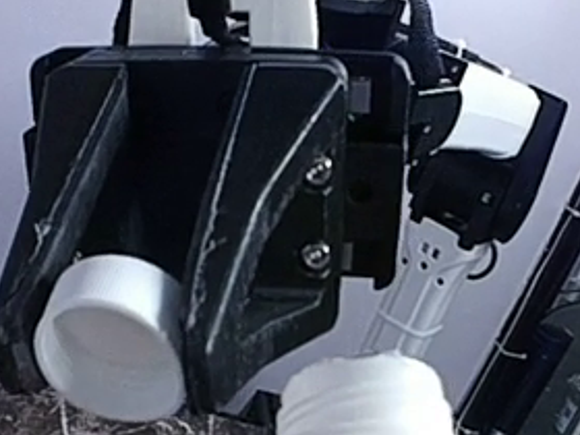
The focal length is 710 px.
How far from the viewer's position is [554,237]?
2.817 feet

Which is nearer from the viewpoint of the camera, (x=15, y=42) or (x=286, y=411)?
(x=286, y=411)

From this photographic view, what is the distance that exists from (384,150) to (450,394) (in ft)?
2.684

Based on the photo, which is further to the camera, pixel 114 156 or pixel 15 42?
pixel 15 42

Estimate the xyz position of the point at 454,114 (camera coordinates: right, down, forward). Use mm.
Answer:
(72, -46, 306)

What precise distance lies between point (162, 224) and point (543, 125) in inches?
15.38

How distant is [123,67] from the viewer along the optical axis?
0.159 meters

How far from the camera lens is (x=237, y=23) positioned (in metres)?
0.177

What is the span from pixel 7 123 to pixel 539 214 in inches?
24.96

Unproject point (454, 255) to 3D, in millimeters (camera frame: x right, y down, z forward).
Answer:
(128, 30, 543)

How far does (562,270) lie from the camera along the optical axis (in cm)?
85.7

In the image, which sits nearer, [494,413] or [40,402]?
[40,402]

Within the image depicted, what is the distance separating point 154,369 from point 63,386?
18 mm

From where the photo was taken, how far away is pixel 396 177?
17.9 centimetres

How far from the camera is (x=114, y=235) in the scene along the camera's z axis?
0.171m

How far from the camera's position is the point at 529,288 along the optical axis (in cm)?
87.9

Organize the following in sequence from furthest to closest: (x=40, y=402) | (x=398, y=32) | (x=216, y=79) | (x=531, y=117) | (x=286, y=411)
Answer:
(x=40, y=402) > (x=531, y=117) > (x=398, y=32) > (x=216, y=79) > (x=286, y=411)

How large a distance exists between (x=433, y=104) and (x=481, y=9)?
20.05 inches

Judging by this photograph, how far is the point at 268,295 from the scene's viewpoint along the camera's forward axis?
0.161 metres

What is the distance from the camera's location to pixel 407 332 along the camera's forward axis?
1.876 ft

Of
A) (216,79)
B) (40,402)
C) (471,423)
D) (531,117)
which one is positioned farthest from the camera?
(471,423)

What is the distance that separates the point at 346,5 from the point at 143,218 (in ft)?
0.355

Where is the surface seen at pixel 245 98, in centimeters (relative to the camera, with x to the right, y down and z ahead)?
(-0.9, -2.5, 14.6)
